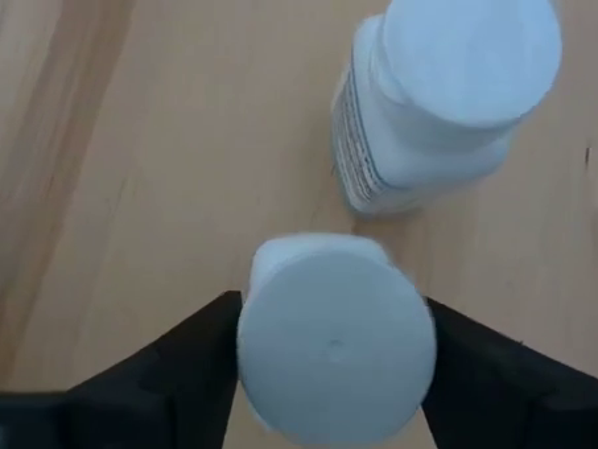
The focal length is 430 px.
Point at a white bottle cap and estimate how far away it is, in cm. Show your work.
Position in the image: (335, 328)
Opposite edges: (329, 245), (344, 447)
Apparent span = √((344 - 329)² + (447 - 245)²) = 203 px
Physical span ≈ 3.9 cm
Depth = focal length × physical span / apparent span = 430 × 3.9 / 203 = 8.3 cm
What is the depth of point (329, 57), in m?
0.175
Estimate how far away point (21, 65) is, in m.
0.169
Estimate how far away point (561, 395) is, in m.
0.059
